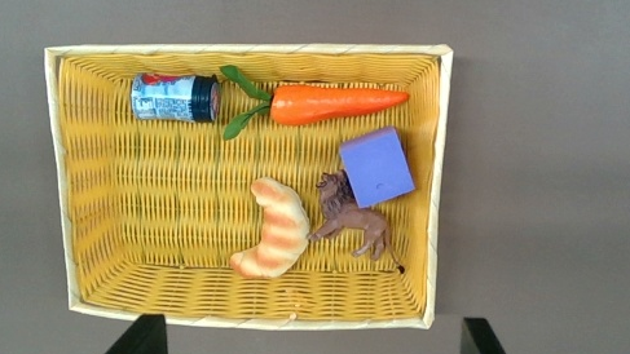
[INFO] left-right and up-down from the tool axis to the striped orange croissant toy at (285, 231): 5.7 cm left, 7.4 cm down
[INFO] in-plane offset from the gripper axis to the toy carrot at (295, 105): 4.4 cm left, 6.1 cm up
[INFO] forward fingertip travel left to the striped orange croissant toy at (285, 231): 36.4 cm
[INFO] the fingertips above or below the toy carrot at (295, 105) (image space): below
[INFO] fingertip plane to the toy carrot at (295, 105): 35.9 cm
